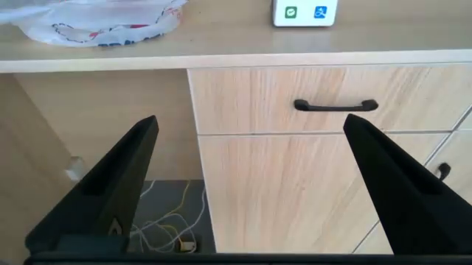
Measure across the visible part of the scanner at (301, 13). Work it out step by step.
Physical span ~ 9.9 cm
Edge pixels: (272, 13), (335, 13)
Span in the image = 335 - 272 = 63 px
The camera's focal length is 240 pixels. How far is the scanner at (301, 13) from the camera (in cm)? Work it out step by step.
Distance = focal length * physical span / span in the image = 240 * 9.9 / 63 = 37.7 cm
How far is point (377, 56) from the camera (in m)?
0.332
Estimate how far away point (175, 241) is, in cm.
111.1
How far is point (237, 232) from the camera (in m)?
0.706
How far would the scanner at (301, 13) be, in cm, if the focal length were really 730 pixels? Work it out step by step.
Distance = focal length * physical span / span in the image = 730 * 9.9 / 63 = 114.7 cm
